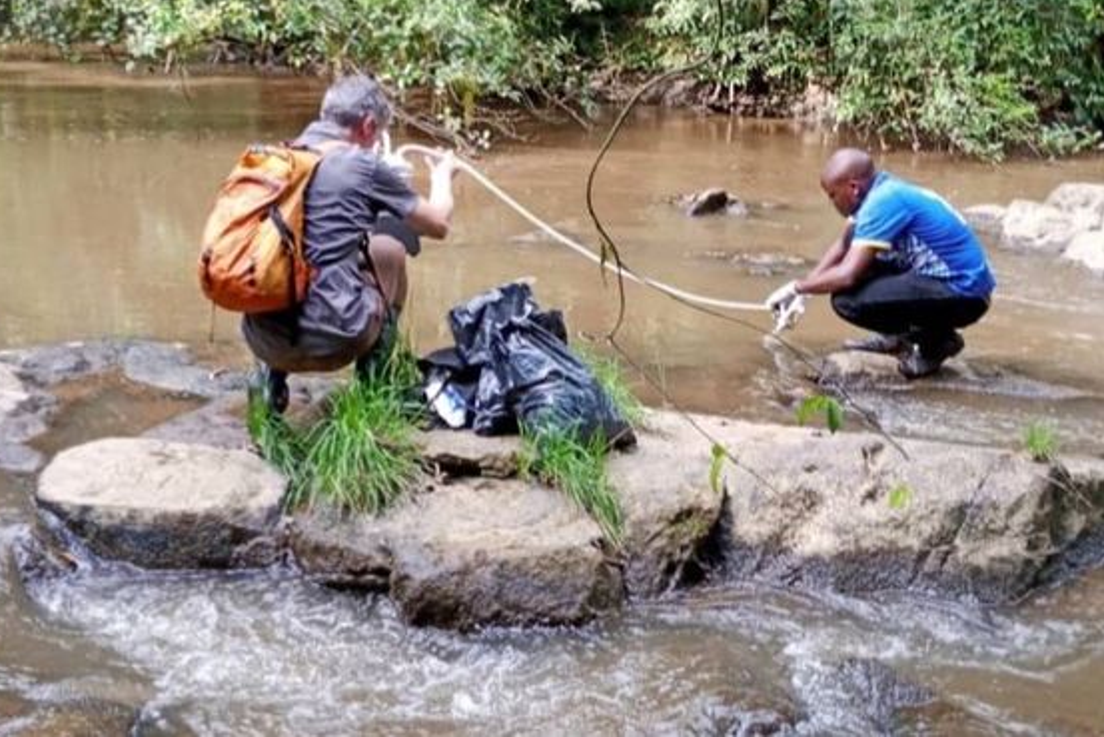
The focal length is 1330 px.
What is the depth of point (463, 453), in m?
3.945
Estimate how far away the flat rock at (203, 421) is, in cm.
448.0
